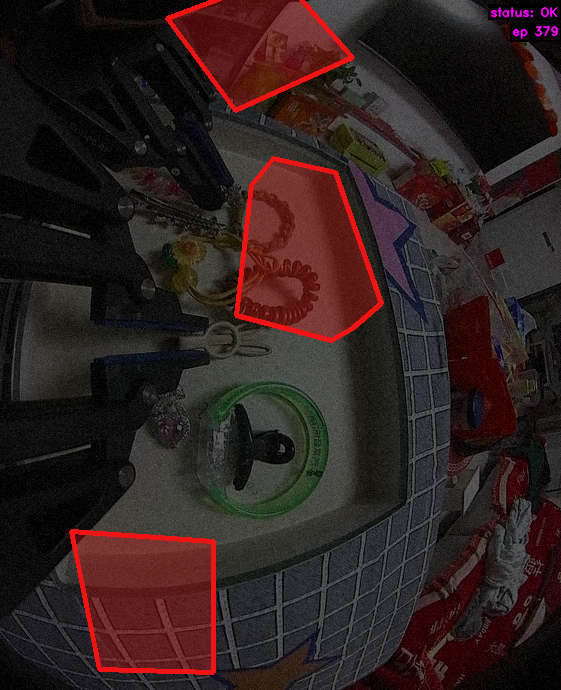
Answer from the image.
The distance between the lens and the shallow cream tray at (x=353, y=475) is 16.3 cm.
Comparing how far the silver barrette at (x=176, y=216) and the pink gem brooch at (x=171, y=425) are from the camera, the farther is the silver barrette.
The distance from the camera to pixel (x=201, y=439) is 11.9 cm.
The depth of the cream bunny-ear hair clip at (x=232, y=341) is 13.7 cm.
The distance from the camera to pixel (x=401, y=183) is 158.5 cm.
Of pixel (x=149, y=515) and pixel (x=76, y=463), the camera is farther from pixel (x=149, y=515).
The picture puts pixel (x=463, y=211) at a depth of 165.9 cm.
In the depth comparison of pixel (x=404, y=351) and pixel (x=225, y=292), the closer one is pixel (x=225, y=292).
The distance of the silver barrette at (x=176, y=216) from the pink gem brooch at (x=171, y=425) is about 11.5 cm.
